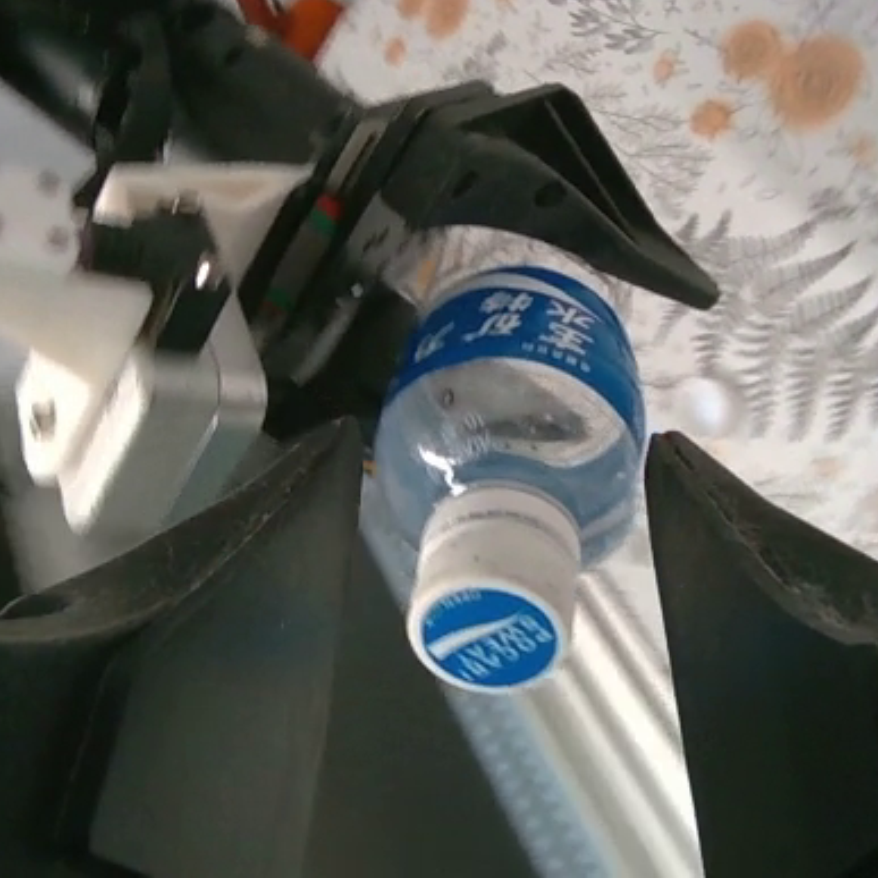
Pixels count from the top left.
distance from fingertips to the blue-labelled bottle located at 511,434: 1.1 inches
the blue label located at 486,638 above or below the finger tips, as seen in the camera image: below
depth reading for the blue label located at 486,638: 6.2 inches
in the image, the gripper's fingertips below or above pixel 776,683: above
